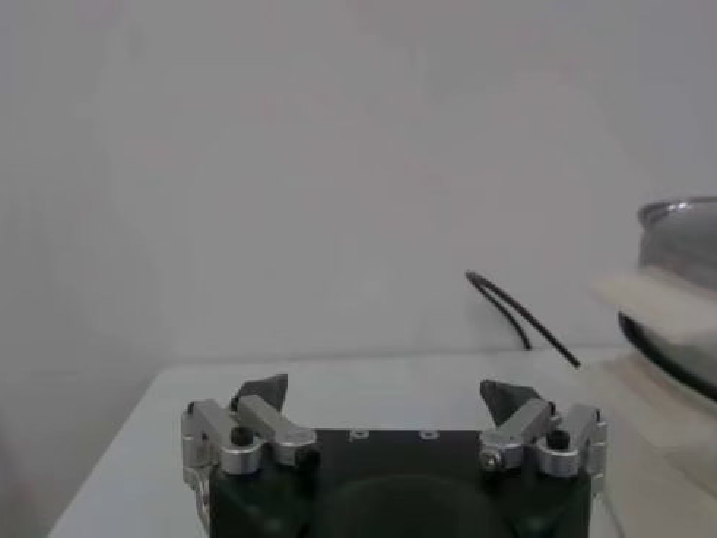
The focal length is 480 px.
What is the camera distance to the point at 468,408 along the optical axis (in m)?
0.44

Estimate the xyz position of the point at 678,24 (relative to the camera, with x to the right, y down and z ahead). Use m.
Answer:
(0.342, -0.261, 0.514)

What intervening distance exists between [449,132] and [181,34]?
28.1 centimetres

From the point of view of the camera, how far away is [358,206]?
516 mm

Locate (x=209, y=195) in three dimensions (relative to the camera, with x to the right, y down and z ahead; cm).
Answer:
(-15.4, -7.6, 49.9)

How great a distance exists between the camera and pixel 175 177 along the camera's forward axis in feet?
1.61

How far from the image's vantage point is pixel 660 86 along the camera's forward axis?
0.53 meters

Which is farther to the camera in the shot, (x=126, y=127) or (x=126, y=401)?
(x=126, y=401)

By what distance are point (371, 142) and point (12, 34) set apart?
0.35 metres

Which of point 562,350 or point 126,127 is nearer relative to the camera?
point 126,127

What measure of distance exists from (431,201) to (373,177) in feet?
0.22

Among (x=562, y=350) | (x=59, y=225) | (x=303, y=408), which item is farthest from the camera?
(x=562, y=350)

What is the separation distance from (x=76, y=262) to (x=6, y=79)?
18.2 centimetres

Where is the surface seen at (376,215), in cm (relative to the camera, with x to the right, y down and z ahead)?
(1.9, -5.7, 52.0)

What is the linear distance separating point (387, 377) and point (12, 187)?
423mm

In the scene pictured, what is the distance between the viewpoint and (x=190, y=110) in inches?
18.82

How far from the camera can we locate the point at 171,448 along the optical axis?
0.39m

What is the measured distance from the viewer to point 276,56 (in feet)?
1.56

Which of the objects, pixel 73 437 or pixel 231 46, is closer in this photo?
pixel 231 46

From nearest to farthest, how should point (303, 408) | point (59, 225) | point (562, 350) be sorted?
1. point (303, 408)
2. point (59, 225)
3. point (562, 350)

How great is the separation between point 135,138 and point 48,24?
0.399 feet

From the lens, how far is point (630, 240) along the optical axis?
56.5 centimetres

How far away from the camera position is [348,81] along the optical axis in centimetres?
48.7
